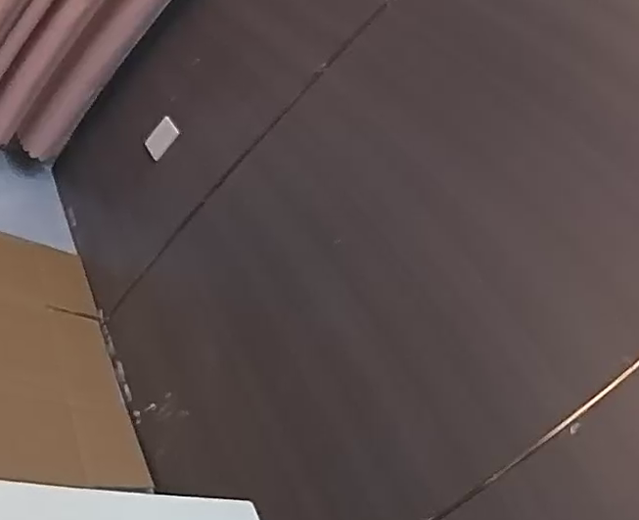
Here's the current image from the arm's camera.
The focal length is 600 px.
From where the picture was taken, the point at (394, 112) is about 981 mm away.
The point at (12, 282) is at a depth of 1158 mm.
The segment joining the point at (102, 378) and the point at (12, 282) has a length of 293 mm.
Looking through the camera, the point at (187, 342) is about 1079 mm away.
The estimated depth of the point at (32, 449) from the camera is 858 mm.
